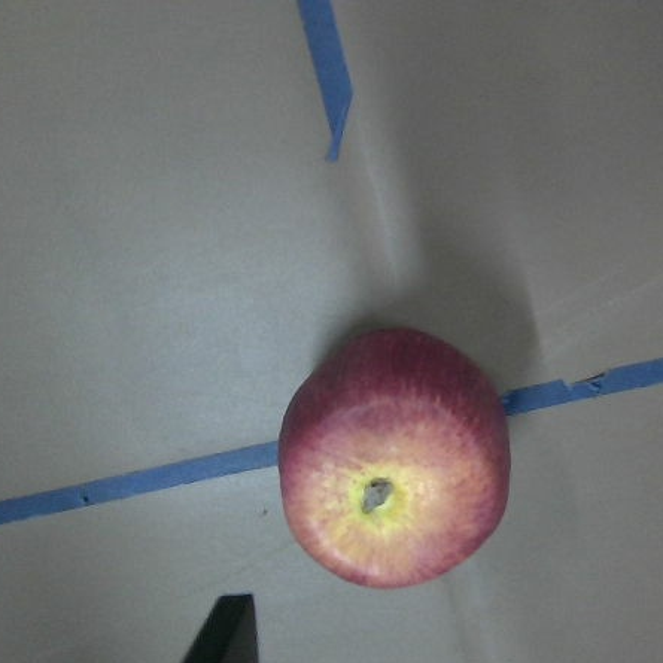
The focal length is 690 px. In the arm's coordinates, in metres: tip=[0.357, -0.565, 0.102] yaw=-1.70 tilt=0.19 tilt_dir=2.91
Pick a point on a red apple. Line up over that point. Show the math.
Red apple: at (394, 435)
Spot straight below the gripper: (455, 519)
Error right in the image ≈ -0.017 m
Error up in the image ≈ 0.025 m
Image right, in the arm's axes = (cos(yaw), sin(yaw)) = (cos(-1.70), sin(-1.70)) = (-0.129, -0.992)
Image up, in the arm's axes = (-sin(yaw), cos(yaw)) = (0.992, -0.129)
Move = error right × image right + error up × image up = -0.017 × (-0.129, -0.992) + 0.025 × (0.992, -0.129) = (0.027, 0.014) m
Goal = tip + move = (0.357, -0.565) + (0.027, 0.014) = (0.384, -0.551) m
Length of the move = √(0.027² + 0.014²) = 0.030 m
Already lined up (within 0.02 m)? 0.030 ≥ 0.02, so no
